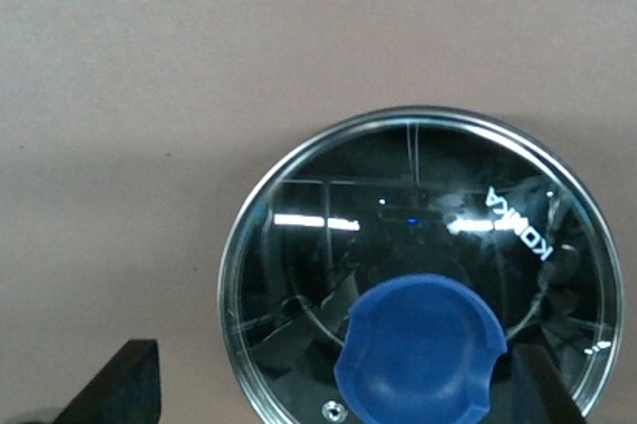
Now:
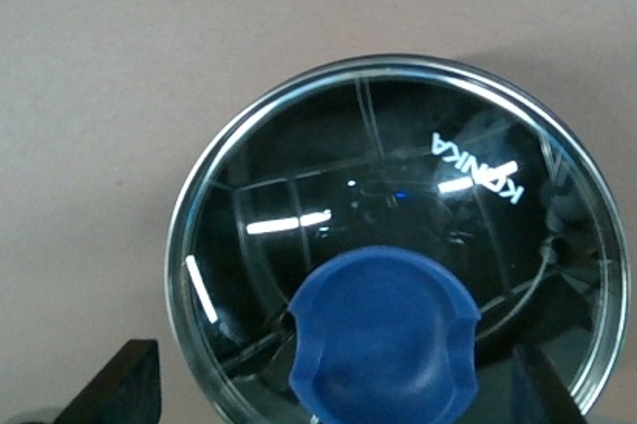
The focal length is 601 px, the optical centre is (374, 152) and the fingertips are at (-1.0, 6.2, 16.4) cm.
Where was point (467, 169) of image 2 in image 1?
[507, 220]
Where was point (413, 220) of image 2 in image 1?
[442, 250]
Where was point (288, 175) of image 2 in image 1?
[324, 179]
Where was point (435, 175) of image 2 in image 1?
[461, 212]
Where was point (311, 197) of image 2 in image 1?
[340, 203]
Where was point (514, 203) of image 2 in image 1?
[538, 258]
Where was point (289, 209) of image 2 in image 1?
[319, 209]
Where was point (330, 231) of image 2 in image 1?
[356, 240]
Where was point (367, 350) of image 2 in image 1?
[401, 358]
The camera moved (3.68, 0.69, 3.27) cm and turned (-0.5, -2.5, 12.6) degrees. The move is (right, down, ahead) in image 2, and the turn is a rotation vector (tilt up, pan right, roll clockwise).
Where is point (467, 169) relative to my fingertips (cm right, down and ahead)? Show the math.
In image 1: (507, 220)
Lens distortion: small
Without the rotation = (507, 220) rotated by (0.5, 2.5, -12.6) degrees = (546, 182)
Disparity in x = 546 − 467 = 79 px
Pixels from centre = 546 − 374 = 172 px
Depth = (focal length × move right − pixels from centre × move ahead) ÷ disparity = (601 × 3.68 − 172 × 3.27) ÷ 79 = (2211.68 − 562.44) ÷ 79 = 1649.24 ÷ 79 = 20.9 cm
Right of the camera = (x − centre x) × depth ÷ focal length = (467 − 374) × 20.9 ÷ 601 = 3.2 cm
Down from the camera = (y − centre y) × depth ÷ focal length = (169 − 152) × 20.9 ÷ 601 = 0.6 cm
Offset = (right, down, depth) − fingertips = (3.2, 0.6, 20.9) − (-1.0, 6.2, 16.4) = (4.2, -5.6, 4.5) cm
Would closing now pinch that exact spot? no
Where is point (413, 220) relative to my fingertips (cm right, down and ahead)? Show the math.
In image 1: (442, 250)
Lens distortion: small
Without the rotation = (442, 250) rotated by (0.5, 2.5, -12.6) degrees = (488, 225)
Disparity in x = 488 − 413 = 75 px
Pixels from centre = 488 − 374 = 114 px
Depth = (focal length × move right − pixels from centre × move ahead) ÷ disparity = (601 × 3.68 − 114 × 3.27) ÷ 75 = (2211.68 − 372.78) ÷ 75 = 1838.9 ÷ 75 = 24.5 cm
Right of the camera = (x − centre x) × depth ÷ focal length = (413 − 374) × 24.5 ÷ 601 = 1.6 cm
Down from the camera = (y − centre y) × depth ÷ focal length = (220 − 152) × 24.5 ÷ 601 = 2.8 cm
Offset = (right, down, depth) − fingertips = (1.6, 2.8, 24.5) − (-1.0, 6.2, 16.4) = (2.6, -3.4, 8.1) cm
Would closing now pinch that exact spot? no
